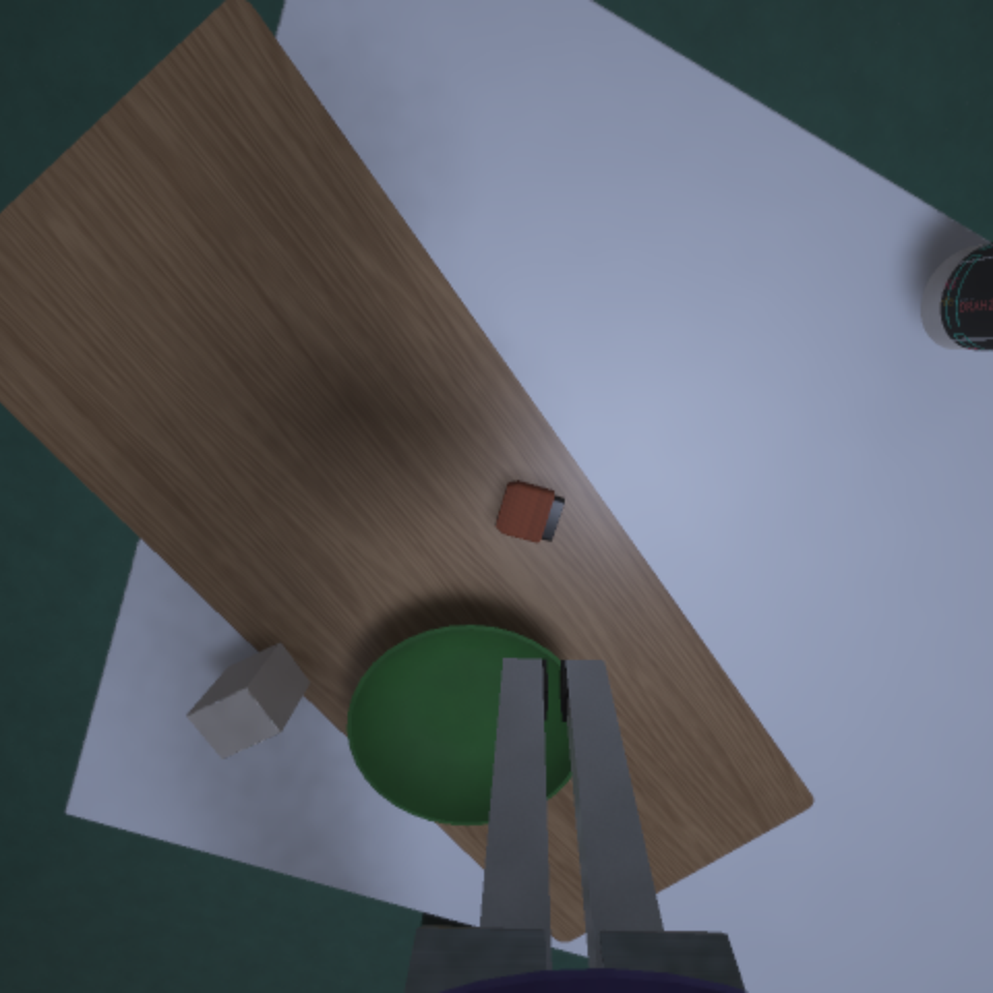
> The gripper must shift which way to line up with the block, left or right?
Left.
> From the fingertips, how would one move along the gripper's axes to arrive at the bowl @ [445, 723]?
7.0 cm left, 16.7 cm down, 16.5 cm forward.
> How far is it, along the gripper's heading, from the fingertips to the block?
11.5 cm.
